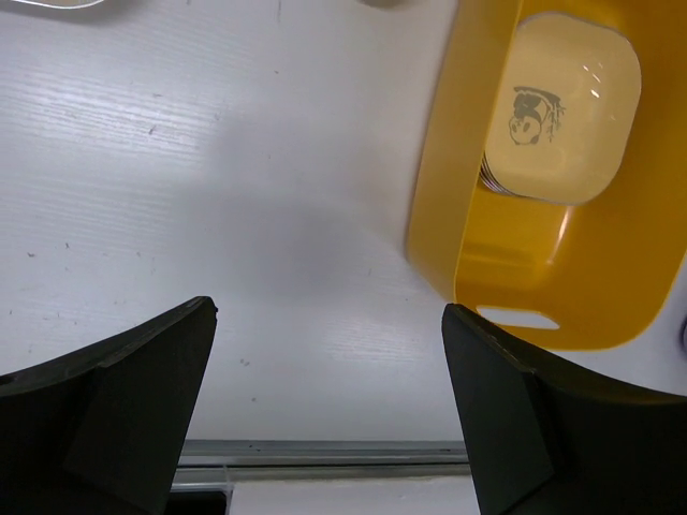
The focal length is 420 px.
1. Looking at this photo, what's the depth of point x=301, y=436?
It's roughly 42.4 centimetres from the lens.
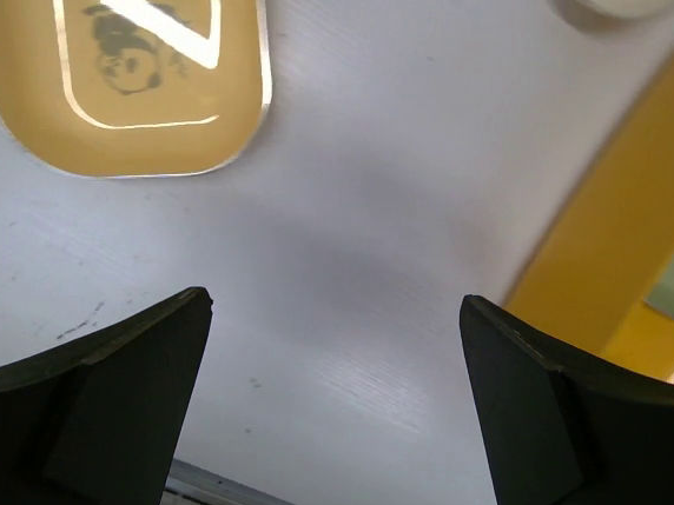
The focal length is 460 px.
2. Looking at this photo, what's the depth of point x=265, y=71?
It's roughly 27.8 centimetres from the lens.
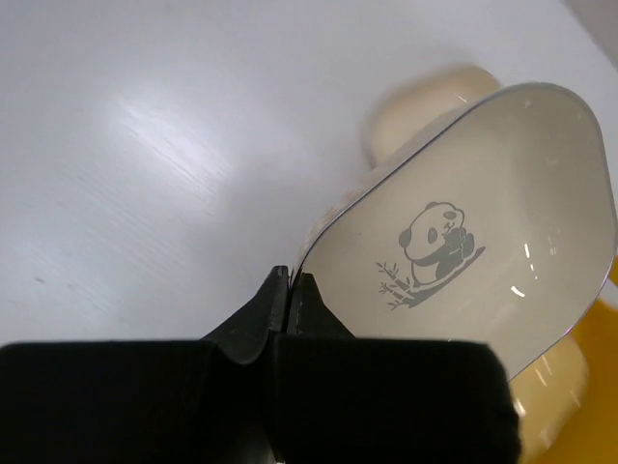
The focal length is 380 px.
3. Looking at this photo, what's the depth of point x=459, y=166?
It's roughly 18.5 centimetres from the lens.
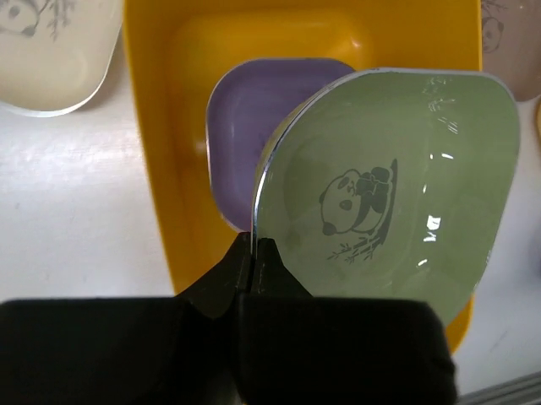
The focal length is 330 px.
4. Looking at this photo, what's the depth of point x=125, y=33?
It's roughly 15.7 centimetres from the lens.
